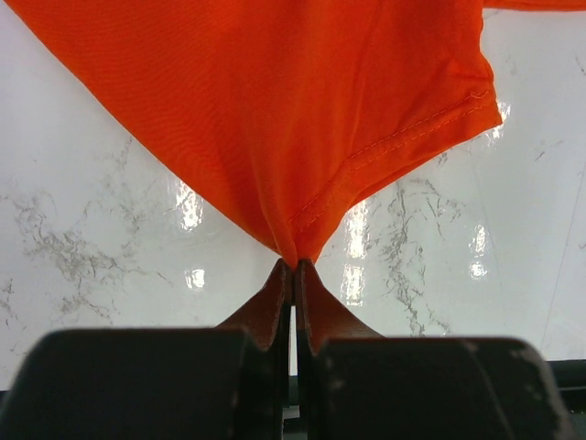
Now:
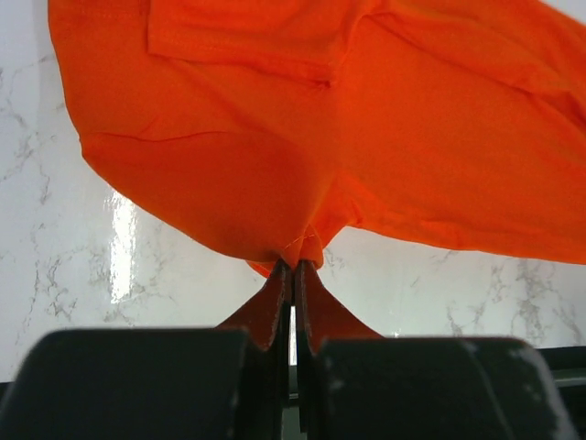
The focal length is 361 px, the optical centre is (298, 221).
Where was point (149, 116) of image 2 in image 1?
out of view
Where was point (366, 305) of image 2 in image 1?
[495, 281]
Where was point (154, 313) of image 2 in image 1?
[137, 300]
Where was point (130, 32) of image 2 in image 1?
out of view
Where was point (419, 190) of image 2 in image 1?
out of view
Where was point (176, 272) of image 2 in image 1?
[163, 234]
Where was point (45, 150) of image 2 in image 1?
out of view
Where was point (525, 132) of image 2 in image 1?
out of view
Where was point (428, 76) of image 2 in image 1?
out of view
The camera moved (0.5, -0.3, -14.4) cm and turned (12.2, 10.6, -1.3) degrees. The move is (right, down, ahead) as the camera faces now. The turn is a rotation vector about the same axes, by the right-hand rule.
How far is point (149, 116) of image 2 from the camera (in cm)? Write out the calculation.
Match in image 1: out of view, so can't triangulate
Estimated depth ≈ 26.4 cm
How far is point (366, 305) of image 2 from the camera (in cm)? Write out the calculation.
Match in image 1: (495, 281)
Lens distortion: small
Corrected for the turn = (495, 281) rotated by (-12.2, -10.6, 1.3) degrees = (422, 360)
Disparity in x = 422 - 366 = 56 px
Pixels from centre = 422 - 298 = 124 px
Depth = (focal length × move right - pixels from centre × move ahead) / disparity = (361 × 0.5 - 124 × (-14.4)) / 56 = (180.5 - (-1785.6)) / 56 = 1966.1 / 56 = 35.1 cm
